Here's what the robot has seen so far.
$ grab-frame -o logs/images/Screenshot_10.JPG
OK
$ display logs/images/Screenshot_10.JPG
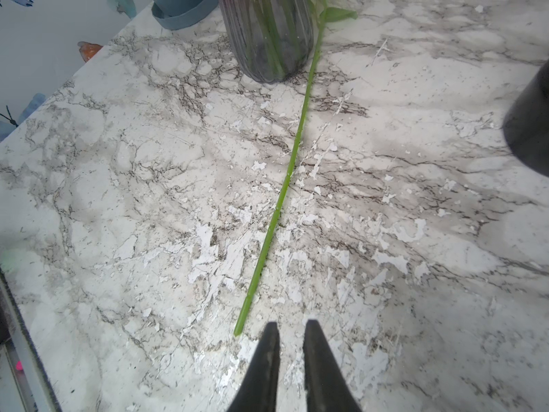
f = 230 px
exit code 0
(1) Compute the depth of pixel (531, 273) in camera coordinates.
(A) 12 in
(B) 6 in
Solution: B
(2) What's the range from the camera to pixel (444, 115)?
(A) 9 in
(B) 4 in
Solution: A
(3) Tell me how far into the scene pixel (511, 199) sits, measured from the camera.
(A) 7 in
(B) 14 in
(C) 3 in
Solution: A
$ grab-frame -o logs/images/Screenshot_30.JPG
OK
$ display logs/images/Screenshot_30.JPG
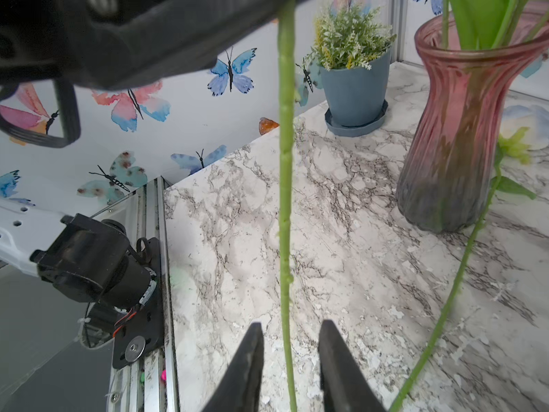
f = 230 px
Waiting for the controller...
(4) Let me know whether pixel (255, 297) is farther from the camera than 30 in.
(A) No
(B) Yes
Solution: A
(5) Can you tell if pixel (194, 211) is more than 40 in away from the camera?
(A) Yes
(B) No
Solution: B
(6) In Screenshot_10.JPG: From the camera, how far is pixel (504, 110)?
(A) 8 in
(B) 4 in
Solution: A
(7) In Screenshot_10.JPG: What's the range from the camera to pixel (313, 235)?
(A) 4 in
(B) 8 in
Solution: B
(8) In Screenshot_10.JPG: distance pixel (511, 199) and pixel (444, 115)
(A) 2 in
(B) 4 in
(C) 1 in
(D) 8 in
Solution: B
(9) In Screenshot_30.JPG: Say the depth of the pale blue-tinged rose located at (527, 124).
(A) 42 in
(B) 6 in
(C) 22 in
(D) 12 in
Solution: D
